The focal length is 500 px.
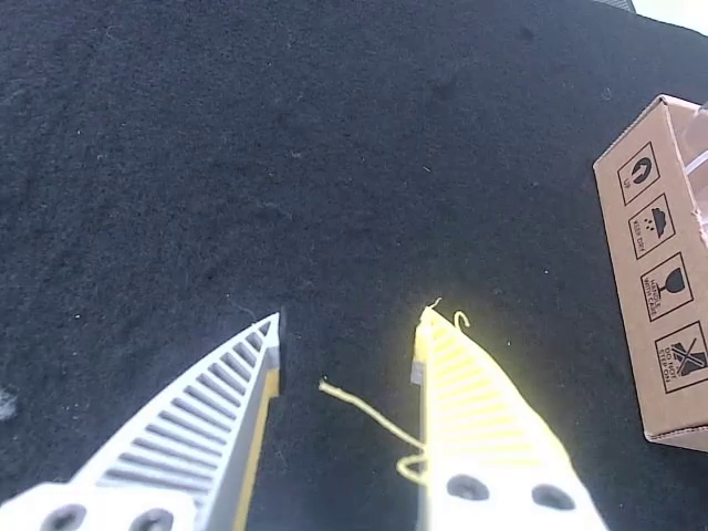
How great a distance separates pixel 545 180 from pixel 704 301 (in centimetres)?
10.0

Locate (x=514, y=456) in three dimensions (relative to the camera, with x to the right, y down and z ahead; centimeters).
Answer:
(3.0, 3.4, 8.6)

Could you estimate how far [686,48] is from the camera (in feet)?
1.225

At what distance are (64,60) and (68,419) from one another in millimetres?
173

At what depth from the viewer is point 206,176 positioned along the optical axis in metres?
0.226

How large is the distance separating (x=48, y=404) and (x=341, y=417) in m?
0.099

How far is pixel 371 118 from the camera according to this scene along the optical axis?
26.7cm

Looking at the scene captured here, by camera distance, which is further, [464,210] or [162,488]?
[464,210]

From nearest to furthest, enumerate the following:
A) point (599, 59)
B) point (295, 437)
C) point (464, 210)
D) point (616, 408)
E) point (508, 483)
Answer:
point (508, 483) < point (295, 437) < point (616, 408) < point (464, 210) < point (599, 59)

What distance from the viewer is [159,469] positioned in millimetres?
84

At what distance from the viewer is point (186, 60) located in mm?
260

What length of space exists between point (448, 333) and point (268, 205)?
0.403ft

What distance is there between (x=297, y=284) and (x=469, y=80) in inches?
6.98

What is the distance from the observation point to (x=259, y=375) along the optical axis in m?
0.110

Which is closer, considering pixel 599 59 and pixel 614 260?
pixel 614 260

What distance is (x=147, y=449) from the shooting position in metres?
0.087

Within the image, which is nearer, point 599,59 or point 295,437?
point 295,437

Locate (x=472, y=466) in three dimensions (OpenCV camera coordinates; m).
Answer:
(0.021, 0.033, 0.081)

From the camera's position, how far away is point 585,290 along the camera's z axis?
24.0 centimetres

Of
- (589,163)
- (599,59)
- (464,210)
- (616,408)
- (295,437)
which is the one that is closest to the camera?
(295,437)

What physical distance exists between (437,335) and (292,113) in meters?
0.168

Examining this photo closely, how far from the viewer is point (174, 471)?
0.084m

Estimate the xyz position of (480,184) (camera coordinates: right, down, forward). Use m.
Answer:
(0.072, -0.038, 0.260)
